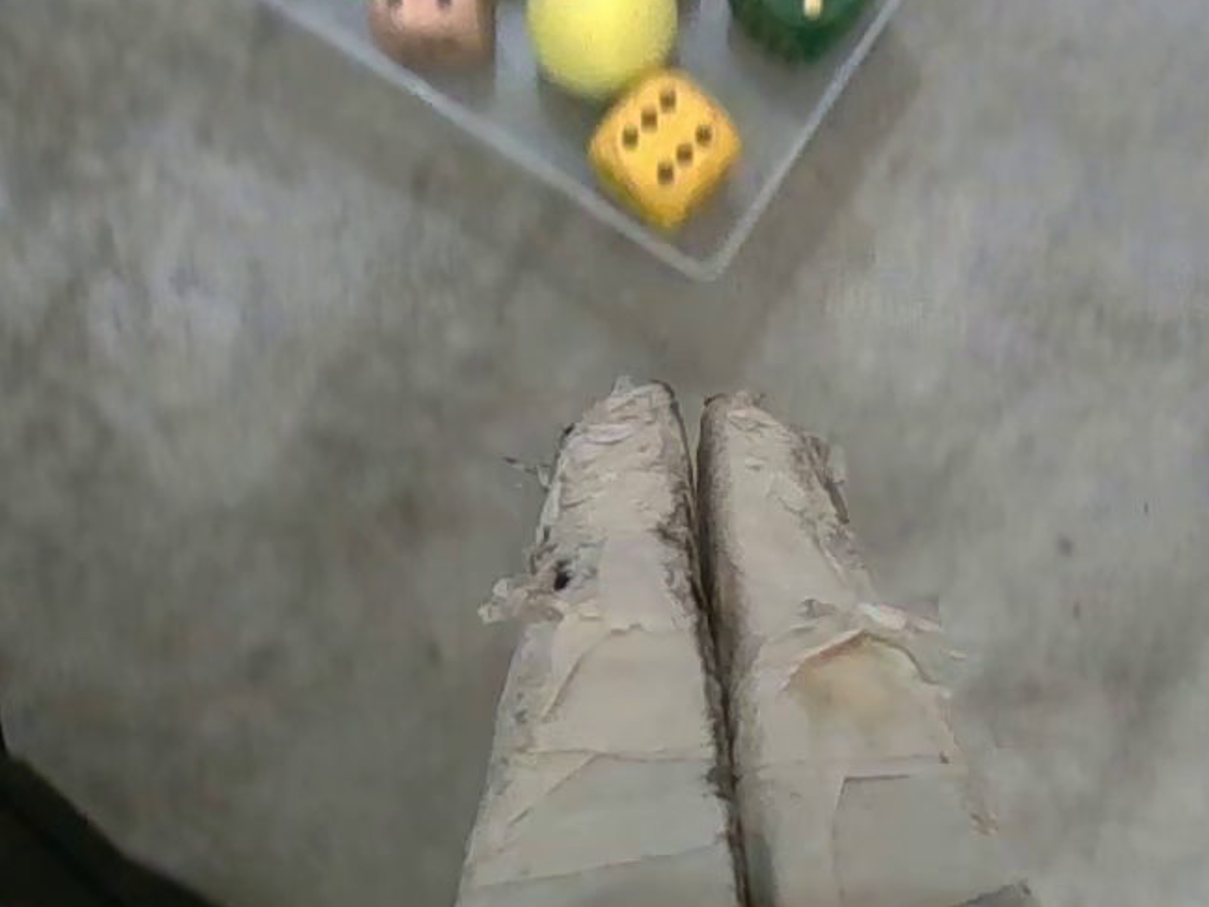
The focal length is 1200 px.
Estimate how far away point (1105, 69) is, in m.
0.548
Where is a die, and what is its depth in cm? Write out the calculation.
Position in the image: (667, 136)
Endpoints: (616, 197), (713, 100)
Size in the image = √((713 - 616)² + (197 - 100)²) = 137 px
Real size ≈ 5.7 cm
Depth = focal length · real size / size in the image = 1200 · 5.7 / 137 = 49.9 cm
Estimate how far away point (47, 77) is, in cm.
56.4
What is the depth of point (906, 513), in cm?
55.5
